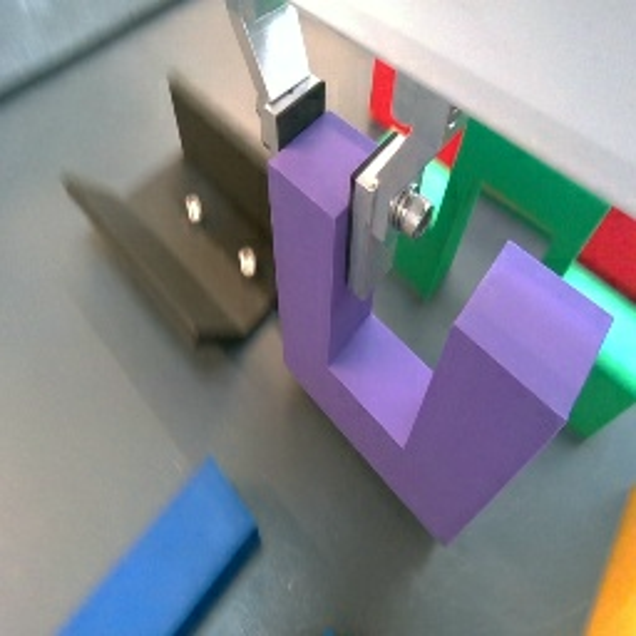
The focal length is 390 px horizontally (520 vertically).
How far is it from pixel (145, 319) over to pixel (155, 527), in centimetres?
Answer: 10.5 centimetres.
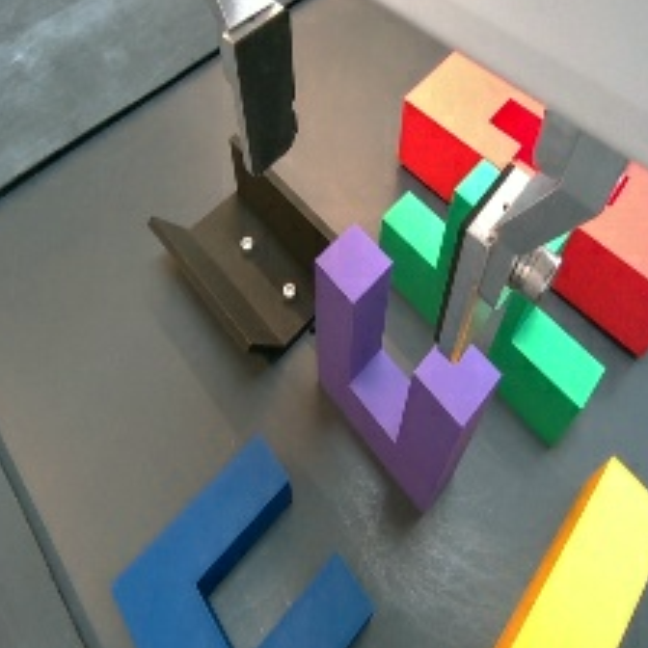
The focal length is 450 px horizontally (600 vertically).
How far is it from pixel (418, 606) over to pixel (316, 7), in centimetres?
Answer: 49.1 centimetres.
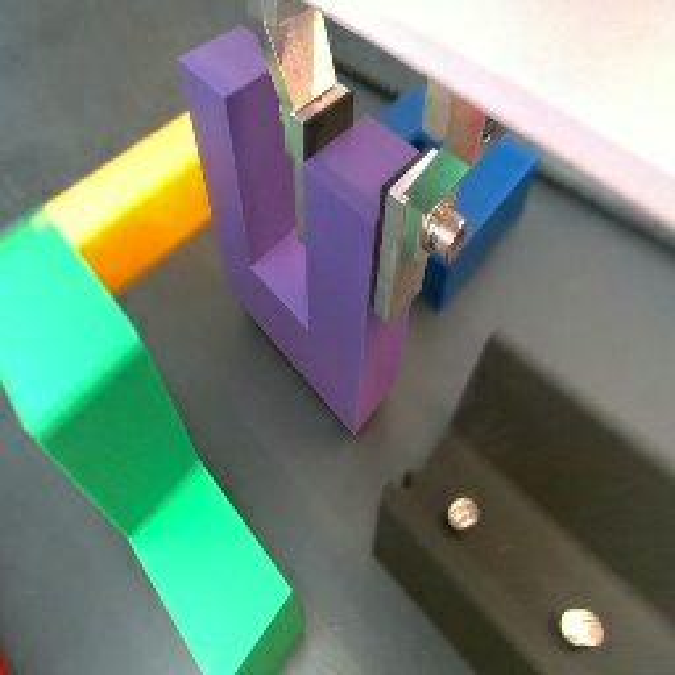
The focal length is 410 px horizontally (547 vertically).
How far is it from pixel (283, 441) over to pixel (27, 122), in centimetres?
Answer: 24.4 centimetres.
